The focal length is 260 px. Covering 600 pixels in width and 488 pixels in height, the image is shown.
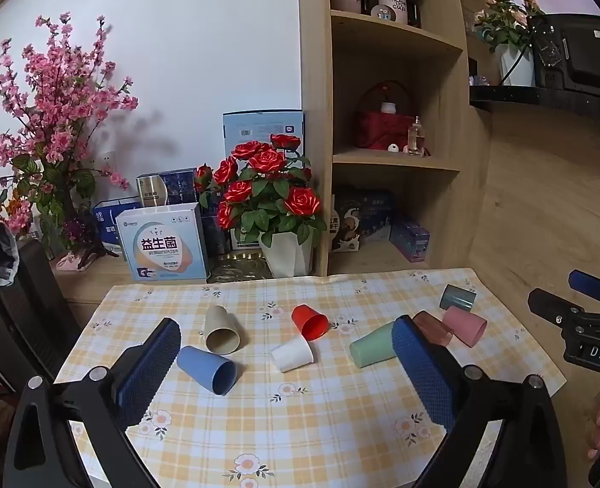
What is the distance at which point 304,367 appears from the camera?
0.48 m

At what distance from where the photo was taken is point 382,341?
18.31 inches

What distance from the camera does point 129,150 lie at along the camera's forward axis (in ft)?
2.74

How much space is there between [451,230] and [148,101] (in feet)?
3.85

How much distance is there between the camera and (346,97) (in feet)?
2.76

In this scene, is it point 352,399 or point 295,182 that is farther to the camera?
point 295,182

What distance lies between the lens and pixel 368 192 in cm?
96.6

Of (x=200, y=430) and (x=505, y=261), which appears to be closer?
(x=200, y=430)

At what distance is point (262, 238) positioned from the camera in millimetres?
636

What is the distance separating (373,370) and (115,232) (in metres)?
1.04

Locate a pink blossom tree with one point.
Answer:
(48,139)

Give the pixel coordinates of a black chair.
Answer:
(18,301)

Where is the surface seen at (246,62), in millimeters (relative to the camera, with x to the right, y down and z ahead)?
(-181, -655, 764)

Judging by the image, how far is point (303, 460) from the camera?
0.991 feet

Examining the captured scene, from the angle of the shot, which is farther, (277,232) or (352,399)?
(277,232)

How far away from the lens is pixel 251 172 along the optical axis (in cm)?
55.8

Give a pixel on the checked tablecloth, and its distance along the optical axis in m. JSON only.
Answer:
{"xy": [286, 419], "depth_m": 0.372}

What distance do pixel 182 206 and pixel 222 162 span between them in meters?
0.22

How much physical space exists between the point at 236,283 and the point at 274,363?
1.029 ft

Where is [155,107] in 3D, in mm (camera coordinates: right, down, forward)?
(-540, -521, 783)
